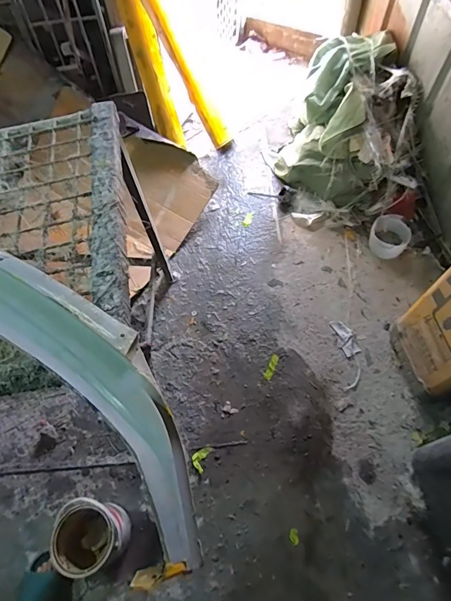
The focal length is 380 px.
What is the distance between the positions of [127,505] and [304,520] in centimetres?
54.7

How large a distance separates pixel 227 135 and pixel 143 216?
4.135 ft

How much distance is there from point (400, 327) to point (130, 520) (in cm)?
108.6

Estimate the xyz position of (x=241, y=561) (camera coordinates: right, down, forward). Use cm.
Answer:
(4.7, 76.6, 110.9)

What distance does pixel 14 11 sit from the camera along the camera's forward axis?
1428 millimetres

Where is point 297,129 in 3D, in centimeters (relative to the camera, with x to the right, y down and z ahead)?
(36.5, -86.6, 190.9)

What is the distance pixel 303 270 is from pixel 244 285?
0.26 metres

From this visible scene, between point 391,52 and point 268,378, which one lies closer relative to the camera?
point 268,378

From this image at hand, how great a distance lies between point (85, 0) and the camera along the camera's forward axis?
1465mm

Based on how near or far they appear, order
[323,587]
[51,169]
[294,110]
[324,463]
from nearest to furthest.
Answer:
[51,169] < [323,587] < [324,463] < [294,110]

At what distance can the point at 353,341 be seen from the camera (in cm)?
141.2

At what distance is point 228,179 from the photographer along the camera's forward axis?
182.9cm

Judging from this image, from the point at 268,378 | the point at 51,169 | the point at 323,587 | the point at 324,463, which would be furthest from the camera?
the point at 268,378

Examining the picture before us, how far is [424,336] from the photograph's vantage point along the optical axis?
1212mm

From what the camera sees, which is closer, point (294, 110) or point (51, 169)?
point (51, 169)

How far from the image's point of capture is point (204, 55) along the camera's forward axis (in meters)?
1.92

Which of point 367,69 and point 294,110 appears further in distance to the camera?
point 294,110

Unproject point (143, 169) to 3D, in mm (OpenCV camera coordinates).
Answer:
(-361, -577, 1667)

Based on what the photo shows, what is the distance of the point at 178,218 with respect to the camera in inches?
65.12

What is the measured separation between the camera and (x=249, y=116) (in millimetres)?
2018

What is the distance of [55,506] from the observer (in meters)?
1.18

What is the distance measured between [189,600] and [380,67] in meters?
2.07

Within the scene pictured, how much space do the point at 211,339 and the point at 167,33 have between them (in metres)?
1.31
